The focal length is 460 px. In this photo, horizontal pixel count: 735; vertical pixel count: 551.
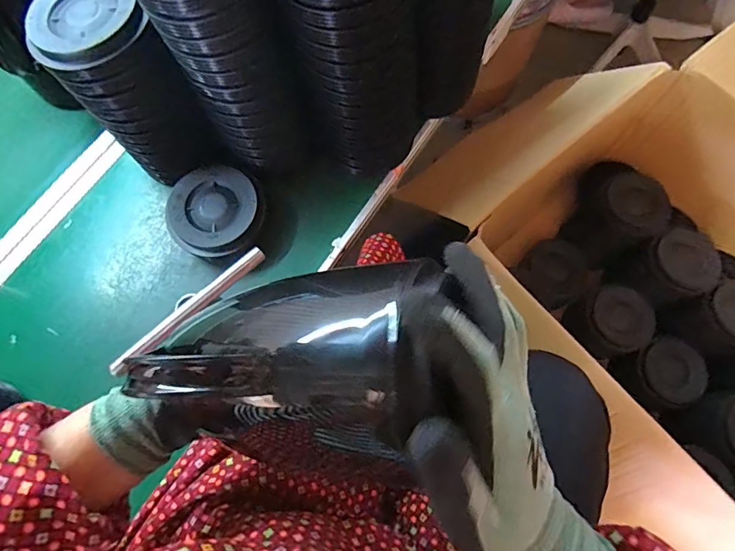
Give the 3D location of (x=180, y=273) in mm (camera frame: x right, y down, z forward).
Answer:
(-243, -3, 590)

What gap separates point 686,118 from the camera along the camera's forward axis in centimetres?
76.7

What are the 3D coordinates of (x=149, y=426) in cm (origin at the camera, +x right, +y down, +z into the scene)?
(-15.3, 10.6, 31.8)

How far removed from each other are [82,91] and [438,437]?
495 mm

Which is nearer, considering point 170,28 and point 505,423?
point 505,423

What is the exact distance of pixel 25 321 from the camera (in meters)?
0.570

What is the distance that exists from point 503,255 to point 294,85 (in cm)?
67.1

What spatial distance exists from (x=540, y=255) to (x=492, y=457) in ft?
2.517

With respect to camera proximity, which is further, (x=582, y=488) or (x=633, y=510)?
(x=633, y=510)

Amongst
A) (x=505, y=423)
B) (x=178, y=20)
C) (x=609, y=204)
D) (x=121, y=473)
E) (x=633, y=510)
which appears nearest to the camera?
(x=505, y=423)

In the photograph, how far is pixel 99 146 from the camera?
0.632m

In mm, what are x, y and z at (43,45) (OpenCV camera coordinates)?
(-302, -214, 423)

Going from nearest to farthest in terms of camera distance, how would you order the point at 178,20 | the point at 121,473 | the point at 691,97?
the point at 121,473 < the point at 178,20 < the point at 691,97

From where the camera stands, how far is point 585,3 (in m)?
1.457

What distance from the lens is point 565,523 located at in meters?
0.249

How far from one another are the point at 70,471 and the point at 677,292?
92.1cm

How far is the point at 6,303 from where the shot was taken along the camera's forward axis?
0.577 meters

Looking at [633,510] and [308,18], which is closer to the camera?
[308,18]

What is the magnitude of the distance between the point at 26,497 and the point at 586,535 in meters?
0.335

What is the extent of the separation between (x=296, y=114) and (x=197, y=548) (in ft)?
1.390

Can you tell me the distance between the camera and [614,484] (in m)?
0.608

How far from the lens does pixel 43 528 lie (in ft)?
0.948

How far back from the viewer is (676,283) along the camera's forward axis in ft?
2.691
